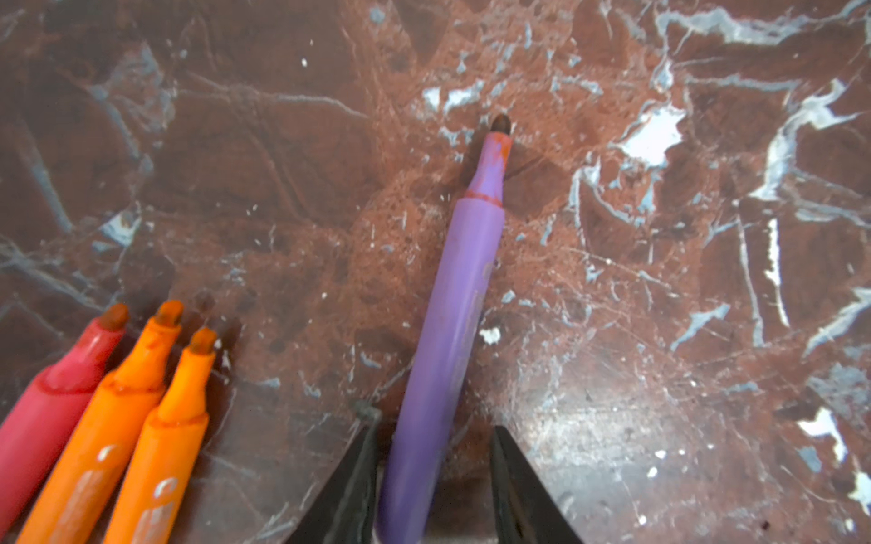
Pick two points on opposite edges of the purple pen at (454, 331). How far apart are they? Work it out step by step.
True span ≈ 1.5 cm
Opposite edges: (423, 324), (474, 336)
Apparent span = √((474 − 423)² + (336 − 324)²) = 52 px
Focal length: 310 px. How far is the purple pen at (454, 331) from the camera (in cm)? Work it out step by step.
Depth = focal length × true span / apparent span = 310 × 1.5 / 52 = 8.9 cm
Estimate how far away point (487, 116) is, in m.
0.097
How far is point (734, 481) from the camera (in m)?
0.097
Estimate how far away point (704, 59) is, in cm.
9.7
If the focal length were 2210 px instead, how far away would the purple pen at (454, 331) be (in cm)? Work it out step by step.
Depth = focal length × true span / apparent span = 2210 × 1.5 / 52 = 63.8 cm
